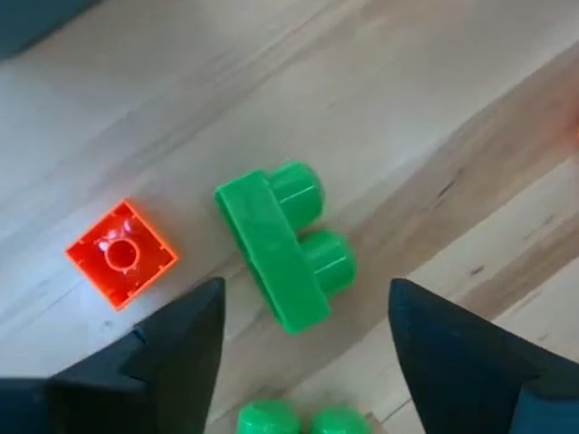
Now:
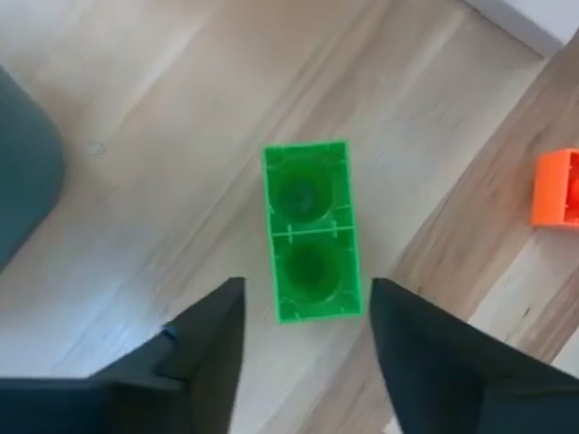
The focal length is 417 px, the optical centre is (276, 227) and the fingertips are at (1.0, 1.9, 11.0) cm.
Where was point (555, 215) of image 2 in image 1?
out of view
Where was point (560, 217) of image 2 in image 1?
out of view
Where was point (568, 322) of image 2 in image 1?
out of view
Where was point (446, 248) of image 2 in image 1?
[496, 138]
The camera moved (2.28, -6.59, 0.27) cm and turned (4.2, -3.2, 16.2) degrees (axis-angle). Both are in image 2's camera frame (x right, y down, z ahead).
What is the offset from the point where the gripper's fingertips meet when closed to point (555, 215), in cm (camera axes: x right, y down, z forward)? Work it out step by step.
Match in image 1: out of view, so can't triangulate
Depth by eye ≈ 17.3 cm
Right of the camera = (x - centre x) * depth / focal length = (555 - 276) * 17.3 / 417 = 11.6 cm
Down from the camera = (y - centre y) * depth / focal length = (215 - 227) * 17.3 / 417 = -0.5 cm
From the fingertips = (right, down, depth) - fingertips = (11.6, -0.5, 17.3) - (1.0, 1.9, 11.0) = (10.6, -2.4, 6.3) cm
Between the fingers? no
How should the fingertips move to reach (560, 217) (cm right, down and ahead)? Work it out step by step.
Match in image 1: out of view, so can't triangulate
Depth by eye ≈ 17.0 cm
Right of the camera = (x - centre x) * depth / focal length = (560 - 276) * 17.0 / 417 = 11.6 cm
Down from the camera = (y - centre y) * depth / focal length = (217 - 227) * 17.0 / 417 = -0.4 cm
From the fingertips = (right, down, depth) - fingertips = (11.6, -0.4, 17.0) - (1.0, 1.9, 11.0) = (10.6, -2.3, 6.0) cm
Between the fingers? no
